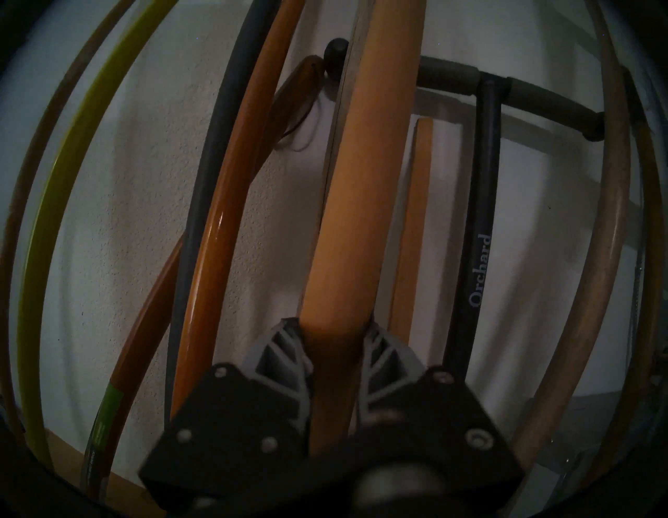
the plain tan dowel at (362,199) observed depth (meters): 0.10
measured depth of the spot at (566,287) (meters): 0.31
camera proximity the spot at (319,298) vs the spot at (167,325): spot at (319,298)
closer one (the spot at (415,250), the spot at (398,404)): spot at (398,404)
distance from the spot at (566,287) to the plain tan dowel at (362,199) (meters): 0.40
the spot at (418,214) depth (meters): 0.26
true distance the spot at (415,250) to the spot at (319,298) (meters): 0.17
